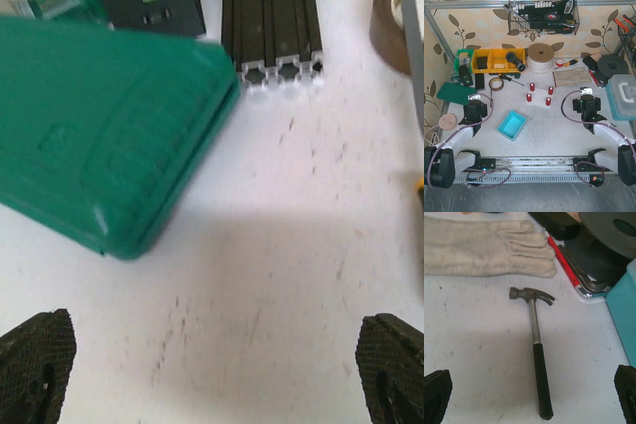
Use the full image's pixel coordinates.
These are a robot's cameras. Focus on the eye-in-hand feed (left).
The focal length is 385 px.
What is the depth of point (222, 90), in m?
0.204
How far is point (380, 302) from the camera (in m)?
0.165
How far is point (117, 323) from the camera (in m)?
0.190
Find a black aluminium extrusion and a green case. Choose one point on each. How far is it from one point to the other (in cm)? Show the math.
Black aluminium extrusion: at (274, 20), depth ≈ 23.2 cm
Green case: at (63, 128), depth ≈ 19.6 cm
Gap across the image ≈ 13.5 cm
Depth gap = 23.2 - 19.6 = 3.6 cm
Distance = √(gap across the image² + depth gap²) = √(13.5² + 3.6²) = 14.0 cm
